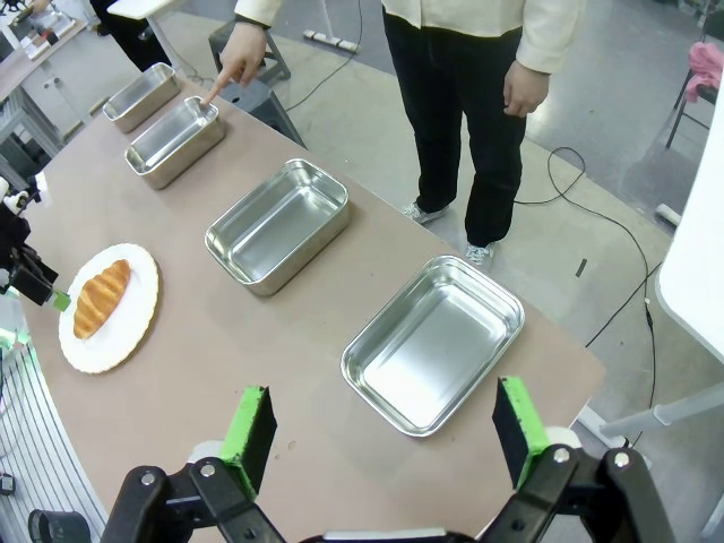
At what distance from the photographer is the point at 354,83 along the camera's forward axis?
212.2 cm

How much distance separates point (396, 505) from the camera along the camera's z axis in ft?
1.285

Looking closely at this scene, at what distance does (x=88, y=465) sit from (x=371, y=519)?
1.363 ft

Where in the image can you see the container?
[173,140]

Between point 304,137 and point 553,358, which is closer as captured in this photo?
point 553,358

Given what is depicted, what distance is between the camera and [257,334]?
0.512 m

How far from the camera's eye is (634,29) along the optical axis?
2.037 m

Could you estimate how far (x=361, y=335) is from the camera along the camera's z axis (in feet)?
1.414

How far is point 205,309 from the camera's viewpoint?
54.1 centimetres

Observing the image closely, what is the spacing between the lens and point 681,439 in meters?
1.021

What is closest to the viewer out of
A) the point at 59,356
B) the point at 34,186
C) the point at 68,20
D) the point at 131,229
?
the point at 34,186

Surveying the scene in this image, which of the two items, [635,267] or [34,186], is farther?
[635,267]

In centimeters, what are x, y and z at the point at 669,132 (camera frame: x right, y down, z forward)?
(161.5, -77.3, 162.1)

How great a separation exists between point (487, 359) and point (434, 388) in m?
0.069

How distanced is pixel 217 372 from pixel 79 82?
2.768 metres

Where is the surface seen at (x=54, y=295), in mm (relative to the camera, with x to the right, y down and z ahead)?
(-418, 22, 444)

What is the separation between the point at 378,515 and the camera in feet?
1.276

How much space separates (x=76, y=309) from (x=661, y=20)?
377.8 cm
